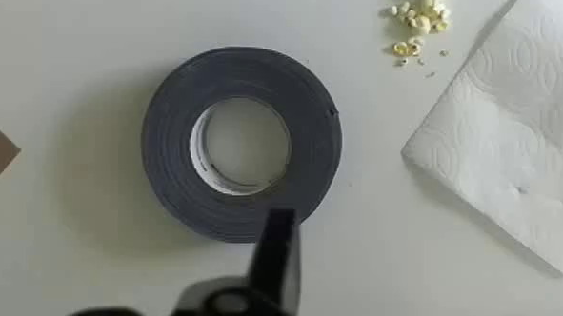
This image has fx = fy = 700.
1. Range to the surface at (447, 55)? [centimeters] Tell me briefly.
The distance between the lens and the surface at (447, 55) is 55.5 cm.
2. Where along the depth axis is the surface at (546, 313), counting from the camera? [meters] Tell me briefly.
The estimated depth of the surface at (546, 313) from the camera is 0.571 m.
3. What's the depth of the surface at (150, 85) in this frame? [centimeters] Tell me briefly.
The z-distance from the camera to the surface at (150, 85) is 59.9 cm.
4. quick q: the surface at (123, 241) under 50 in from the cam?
Yes.
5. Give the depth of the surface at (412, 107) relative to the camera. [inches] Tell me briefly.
The range from the camera to the surface at (412, 107) is 22.2 in.
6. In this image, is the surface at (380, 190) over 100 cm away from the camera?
No.
